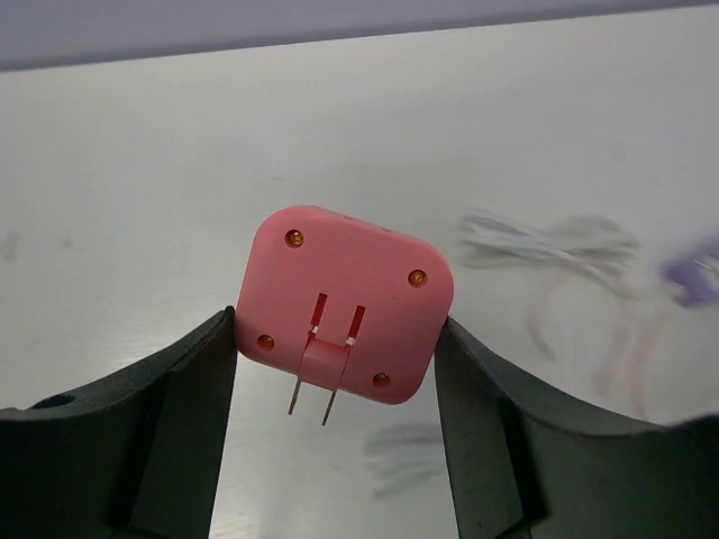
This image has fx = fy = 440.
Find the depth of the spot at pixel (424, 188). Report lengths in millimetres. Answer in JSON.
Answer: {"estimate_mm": 429}
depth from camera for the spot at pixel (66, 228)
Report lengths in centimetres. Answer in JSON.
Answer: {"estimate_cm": 38.8}
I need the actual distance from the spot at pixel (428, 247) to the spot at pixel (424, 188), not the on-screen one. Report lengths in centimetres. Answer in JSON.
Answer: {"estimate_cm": 30.8}
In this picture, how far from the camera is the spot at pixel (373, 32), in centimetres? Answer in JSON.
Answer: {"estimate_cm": 44.7}
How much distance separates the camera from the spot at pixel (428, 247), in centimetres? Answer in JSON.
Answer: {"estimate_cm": 13.3}
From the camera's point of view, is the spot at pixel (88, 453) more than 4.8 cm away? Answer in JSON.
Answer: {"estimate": true}
